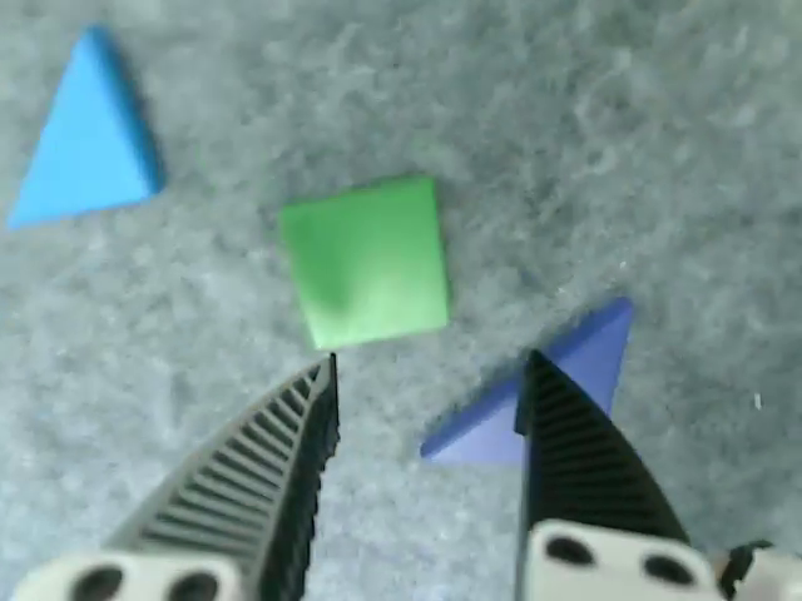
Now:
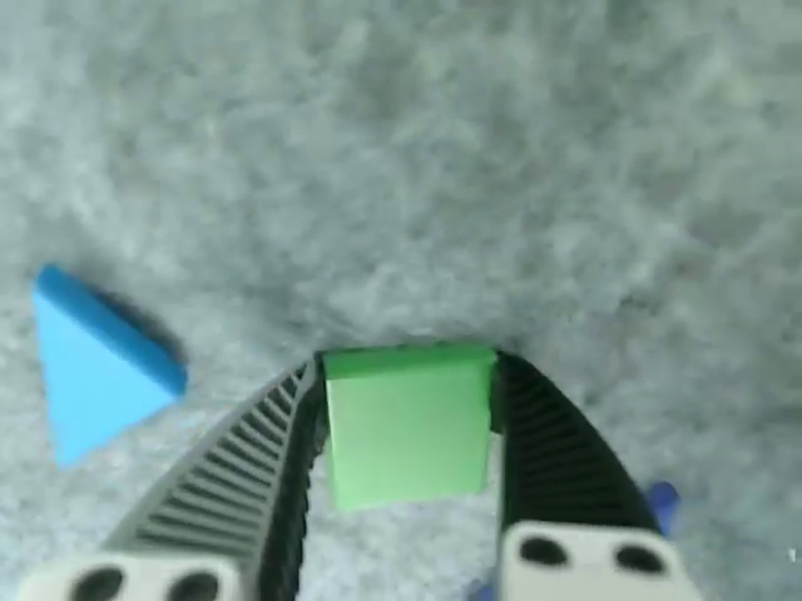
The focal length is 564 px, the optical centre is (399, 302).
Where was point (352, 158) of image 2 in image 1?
out of view
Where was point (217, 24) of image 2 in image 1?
out of view
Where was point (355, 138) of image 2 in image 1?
out of view
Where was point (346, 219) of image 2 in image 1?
out of view
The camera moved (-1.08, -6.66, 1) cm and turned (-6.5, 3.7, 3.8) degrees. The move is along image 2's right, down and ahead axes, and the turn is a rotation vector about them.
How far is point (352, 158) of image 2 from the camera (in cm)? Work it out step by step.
Same point in image 1: out of view, so can't triangulate
Depth by eye ≈ 9.6 cm
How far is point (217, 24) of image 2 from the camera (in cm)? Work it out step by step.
Same point in image 1: out of view, so can't triangulate
Depth by eye ≈ 8.5 cm
